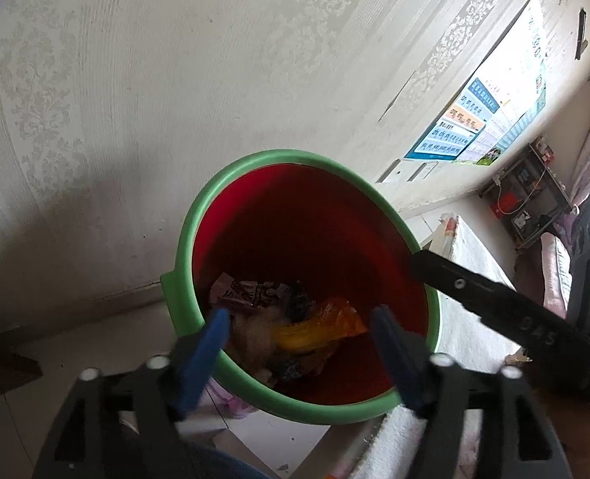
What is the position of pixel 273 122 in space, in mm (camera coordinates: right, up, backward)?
(-28, 149, -304)

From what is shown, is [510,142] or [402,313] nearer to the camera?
[402,313]

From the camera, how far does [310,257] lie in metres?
0.357

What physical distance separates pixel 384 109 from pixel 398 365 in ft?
1.359

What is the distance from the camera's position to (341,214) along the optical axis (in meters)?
0.302

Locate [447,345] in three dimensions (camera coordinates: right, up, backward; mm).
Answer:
(171, -118, -236)

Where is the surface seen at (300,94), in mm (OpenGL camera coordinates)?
(6, 177, -282)

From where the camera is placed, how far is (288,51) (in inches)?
8.59

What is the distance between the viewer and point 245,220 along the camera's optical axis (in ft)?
0.966

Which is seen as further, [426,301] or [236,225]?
[236,225]

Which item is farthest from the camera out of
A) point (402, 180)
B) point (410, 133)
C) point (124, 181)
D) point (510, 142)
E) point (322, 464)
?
point (510, 142)

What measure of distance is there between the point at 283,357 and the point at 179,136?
0.937ft

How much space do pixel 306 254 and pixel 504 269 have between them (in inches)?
72.06

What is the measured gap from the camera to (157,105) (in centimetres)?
20.1

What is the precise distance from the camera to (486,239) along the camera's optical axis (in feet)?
4.872

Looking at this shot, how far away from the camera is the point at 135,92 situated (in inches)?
6.92

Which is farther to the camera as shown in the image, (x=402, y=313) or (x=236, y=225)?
(x=236, y=225)

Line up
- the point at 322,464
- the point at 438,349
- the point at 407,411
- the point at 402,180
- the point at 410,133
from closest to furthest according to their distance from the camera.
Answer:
the point at 322,464 < the point at 407,411 < the point at 438,349 < the point at 410,133 < the point at 402,180

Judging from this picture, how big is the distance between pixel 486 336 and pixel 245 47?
1.511ft

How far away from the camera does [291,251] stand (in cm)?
35.6

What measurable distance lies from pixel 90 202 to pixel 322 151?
0.354 m

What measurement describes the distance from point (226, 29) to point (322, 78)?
0.141 meters

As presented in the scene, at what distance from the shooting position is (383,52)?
0.858 feet
